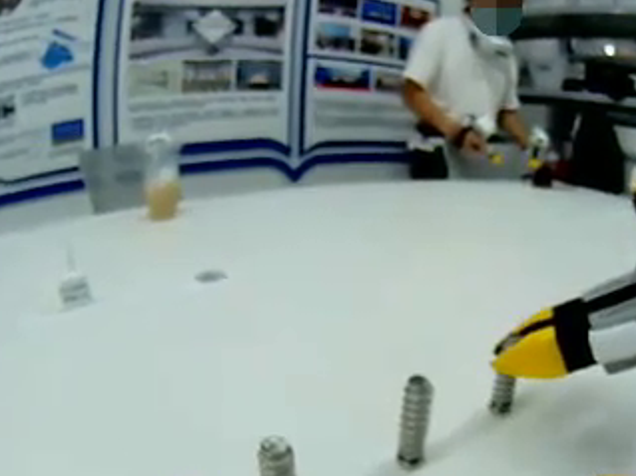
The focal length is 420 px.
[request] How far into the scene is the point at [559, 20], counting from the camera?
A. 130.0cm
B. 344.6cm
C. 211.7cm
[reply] C
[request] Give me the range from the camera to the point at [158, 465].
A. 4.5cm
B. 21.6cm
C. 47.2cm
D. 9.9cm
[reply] B
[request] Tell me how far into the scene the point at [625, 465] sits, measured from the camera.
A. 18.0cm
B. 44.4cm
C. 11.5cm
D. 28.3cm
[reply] A
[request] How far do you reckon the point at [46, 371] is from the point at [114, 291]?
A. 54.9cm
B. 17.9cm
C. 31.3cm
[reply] B
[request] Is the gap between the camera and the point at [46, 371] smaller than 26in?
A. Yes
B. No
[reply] A
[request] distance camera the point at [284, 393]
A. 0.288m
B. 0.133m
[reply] A
